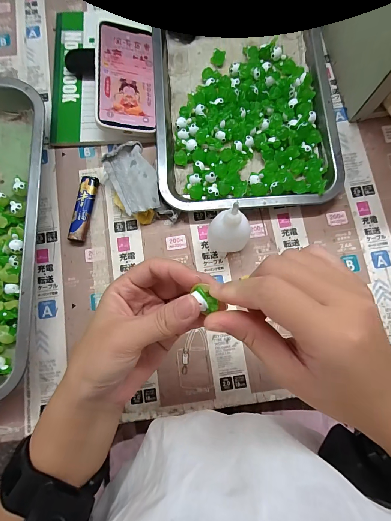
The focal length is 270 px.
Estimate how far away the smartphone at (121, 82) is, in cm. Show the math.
Opposite edges: (123, 18), (126, 132)
Real span across the line of sight ≈ 14.2 cm
Span in pixels = sqrt((126 - 123)^2 + (132 - 18)^2) = 114 px
Depth = focal length * real span / span in pixels = 270 * 14.2 / 114 = 33.6 cm
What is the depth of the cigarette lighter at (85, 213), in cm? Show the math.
Opposite edges: (91, 176), (75, 242)
Real span across the line of sight ≈ 8.1 cm
Span in pixels = sqrt((91 - 75)^2 + (242 - 176)^2) = 68 px
Depth = focal length * real span / span in pixels = 270 * 8.1 / 68 = 32.2 cm
